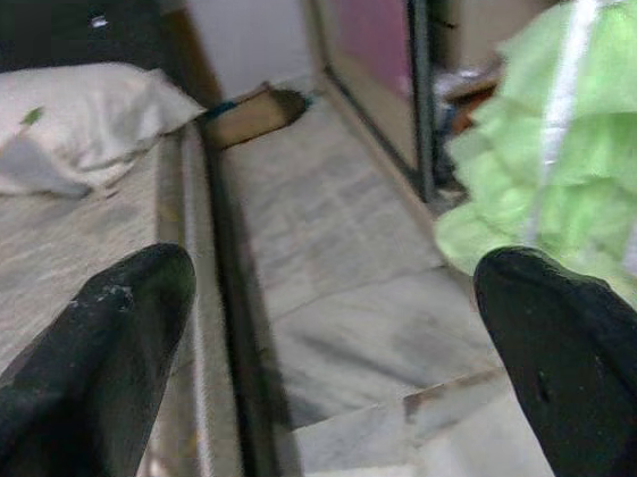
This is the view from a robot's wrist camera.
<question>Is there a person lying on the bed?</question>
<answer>No, nobody can be seen lying on the bed.</answer>
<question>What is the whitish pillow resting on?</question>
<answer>The whitish pillow is resting on the bed.</answer>
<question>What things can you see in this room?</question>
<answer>I can see a bed with a whitish pillow, a light green ruffled cloth item, a brown object on the floor, a cabinet with a dark-edged door, and a tiled floor.</answer>
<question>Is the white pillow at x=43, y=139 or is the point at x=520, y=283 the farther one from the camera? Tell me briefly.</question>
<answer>The farther one is the white pillow at x=43, y=139.</answer>
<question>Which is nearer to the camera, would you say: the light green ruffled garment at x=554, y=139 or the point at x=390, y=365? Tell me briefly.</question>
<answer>Going with the light green ruffled garment at x=554, y=139.</answer>
